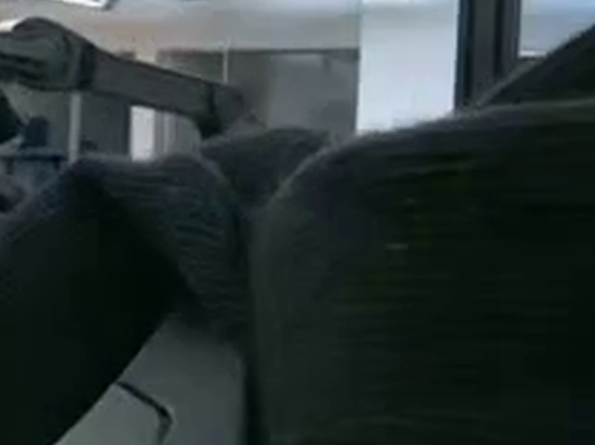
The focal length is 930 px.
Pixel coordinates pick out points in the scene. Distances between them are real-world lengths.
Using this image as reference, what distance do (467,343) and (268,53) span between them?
5778 mm

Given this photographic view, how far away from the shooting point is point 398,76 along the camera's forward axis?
18.191 feet

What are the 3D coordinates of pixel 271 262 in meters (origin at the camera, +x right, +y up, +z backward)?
(-0.003, -0.003, -0.082)

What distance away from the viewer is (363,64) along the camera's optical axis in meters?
5.60

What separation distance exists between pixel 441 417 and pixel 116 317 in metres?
0.04

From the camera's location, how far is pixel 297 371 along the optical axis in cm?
7.6

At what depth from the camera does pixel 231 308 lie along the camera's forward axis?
0.299 feet

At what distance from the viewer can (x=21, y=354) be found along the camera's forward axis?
3.90 inches

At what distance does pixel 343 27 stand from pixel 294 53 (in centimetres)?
33.6

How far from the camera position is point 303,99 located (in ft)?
18.74

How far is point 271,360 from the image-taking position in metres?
0.08

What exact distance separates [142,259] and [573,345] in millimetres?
49

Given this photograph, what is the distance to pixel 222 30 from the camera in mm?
5797

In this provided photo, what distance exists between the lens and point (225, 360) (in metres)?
0.08

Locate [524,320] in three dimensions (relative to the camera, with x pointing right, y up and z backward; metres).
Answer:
(0.016, -0.007, -0.072)

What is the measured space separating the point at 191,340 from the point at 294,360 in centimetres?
1.1

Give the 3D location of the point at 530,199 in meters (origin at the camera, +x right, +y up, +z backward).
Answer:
(0.017, 0.002, -0.074)
